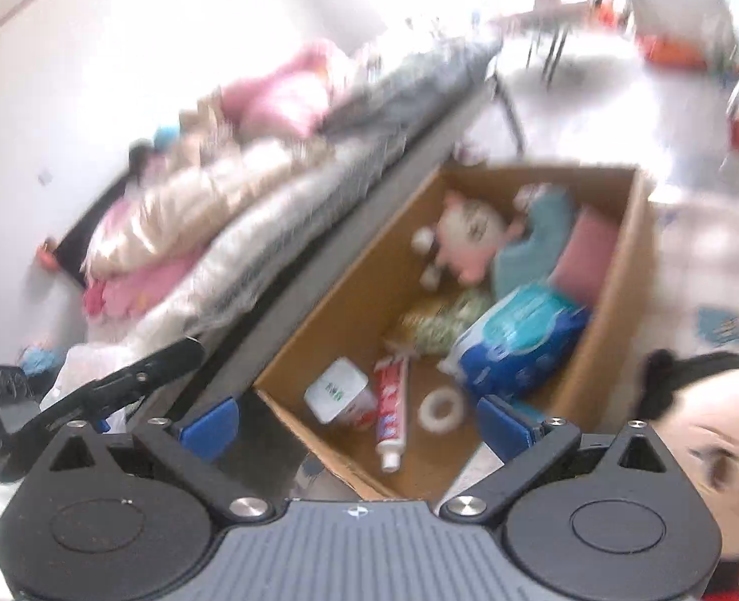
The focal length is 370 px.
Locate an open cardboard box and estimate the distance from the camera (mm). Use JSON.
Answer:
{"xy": [340, 288], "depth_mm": 415}

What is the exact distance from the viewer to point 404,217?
45.2 centimetres

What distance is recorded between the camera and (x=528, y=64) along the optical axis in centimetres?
202.1

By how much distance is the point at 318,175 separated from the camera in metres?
0.754

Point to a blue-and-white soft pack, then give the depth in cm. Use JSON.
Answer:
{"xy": [516, 339], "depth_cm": 30.2}

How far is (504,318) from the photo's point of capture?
0.326 m

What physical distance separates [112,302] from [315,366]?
87.2 centimetres

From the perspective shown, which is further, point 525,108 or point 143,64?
point 143,64

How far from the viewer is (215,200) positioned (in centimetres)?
75.4

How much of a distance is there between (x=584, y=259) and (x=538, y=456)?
0.988 ft

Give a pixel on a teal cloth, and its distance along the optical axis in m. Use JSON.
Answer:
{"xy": [531, 238], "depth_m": 0.381}

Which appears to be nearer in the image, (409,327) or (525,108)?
(409,327)

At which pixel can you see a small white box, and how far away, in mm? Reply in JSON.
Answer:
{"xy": [339, 394], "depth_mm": 375}

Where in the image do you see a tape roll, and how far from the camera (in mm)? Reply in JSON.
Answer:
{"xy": [436, 411], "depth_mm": 359}

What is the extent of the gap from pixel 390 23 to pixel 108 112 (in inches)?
90.90

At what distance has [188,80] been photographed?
84.21 inches

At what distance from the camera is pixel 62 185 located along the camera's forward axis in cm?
178.0

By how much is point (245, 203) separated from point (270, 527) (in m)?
0.782

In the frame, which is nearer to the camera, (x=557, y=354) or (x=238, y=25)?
(x=557, y=354)

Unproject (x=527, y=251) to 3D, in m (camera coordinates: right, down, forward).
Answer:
(0.170, -0.053, 0.374)

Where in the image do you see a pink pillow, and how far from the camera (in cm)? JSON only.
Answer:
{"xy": [591, 248], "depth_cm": 31.2}

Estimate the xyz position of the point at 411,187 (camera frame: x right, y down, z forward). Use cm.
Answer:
(11.9, -32.1, 102.2)

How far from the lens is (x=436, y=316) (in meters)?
0.423
